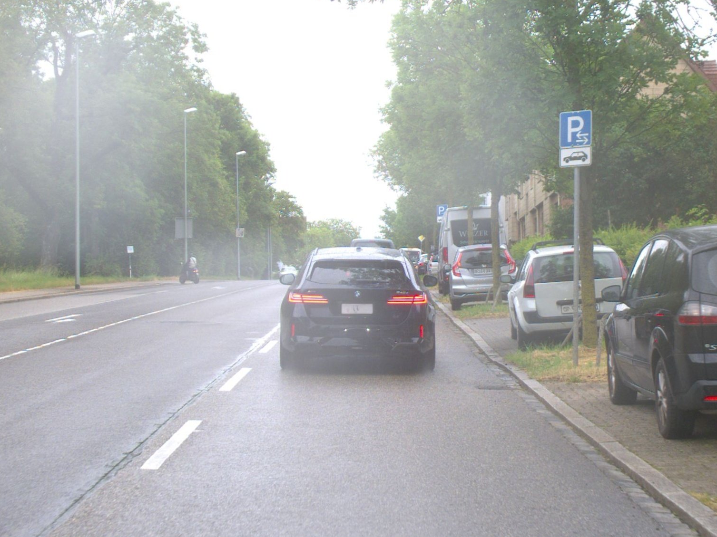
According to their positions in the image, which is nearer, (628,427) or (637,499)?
(637,499)

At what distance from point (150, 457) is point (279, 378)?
694 cm

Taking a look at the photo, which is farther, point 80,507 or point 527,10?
point 527,10

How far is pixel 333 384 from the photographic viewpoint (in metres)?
18.3

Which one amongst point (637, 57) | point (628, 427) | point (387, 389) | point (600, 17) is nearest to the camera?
point (628, 427)

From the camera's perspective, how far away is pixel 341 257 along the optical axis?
18.7 meters

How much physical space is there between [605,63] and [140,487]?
1090 cm

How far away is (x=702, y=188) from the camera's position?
44612 millimetres

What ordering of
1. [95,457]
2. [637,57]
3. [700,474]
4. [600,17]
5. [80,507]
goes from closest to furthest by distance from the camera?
1. [80,507]
2. [700,474]
3. [95,457]
4. [637,57]
5. [600,17]

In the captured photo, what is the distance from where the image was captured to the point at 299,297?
18717 mm

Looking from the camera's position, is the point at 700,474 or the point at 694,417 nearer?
the point at 700,474

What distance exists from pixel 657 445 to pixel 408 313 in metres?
6.45

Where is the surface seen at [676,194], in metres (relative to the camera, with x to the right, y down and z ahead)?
(9.70, -2.24, 49.77)

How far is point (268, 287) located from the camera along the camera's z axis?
18.7 meters

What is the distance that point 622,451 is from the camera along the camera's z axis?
12.2 meters

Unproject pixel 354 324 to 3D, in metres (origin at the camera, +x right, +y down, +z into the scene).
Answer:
(-0.04, 0.64, 18.68)

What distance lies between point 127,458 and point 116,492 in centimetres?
129

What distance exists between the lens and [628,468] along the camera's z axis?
1159 cm

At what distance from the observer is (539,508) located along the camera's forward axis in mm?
9661

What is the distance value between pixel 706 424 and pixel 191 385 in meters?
7.11

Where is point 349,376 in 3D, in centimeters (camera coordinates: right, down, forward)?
(-10, 123, 1871)

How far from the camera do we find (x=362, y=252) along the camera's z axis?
1884cm

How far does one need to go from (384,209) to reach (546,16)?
320 centimetres
